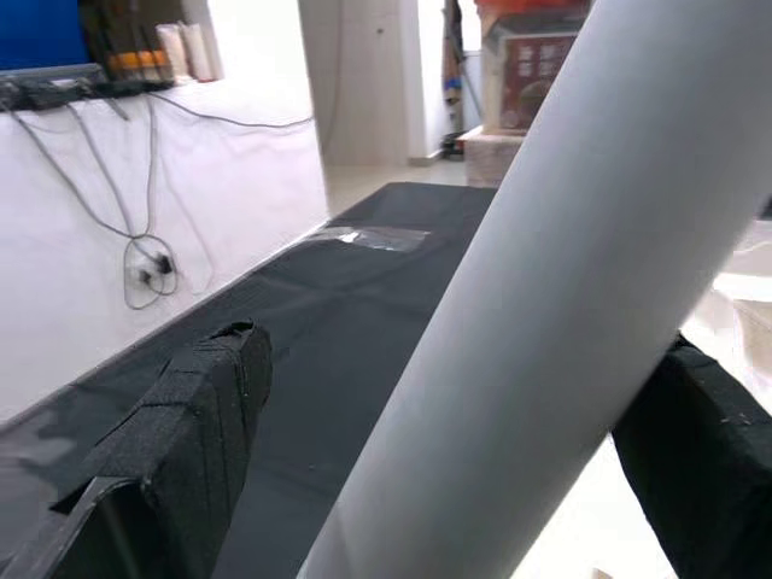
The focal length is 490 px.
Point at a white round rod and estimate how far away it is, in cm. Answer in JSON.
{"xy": [639, 177], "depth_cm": 6.7}
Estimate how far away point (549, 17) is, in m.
0.907
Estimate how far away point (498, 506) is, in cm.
8.1
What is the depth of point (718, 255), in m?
0.071
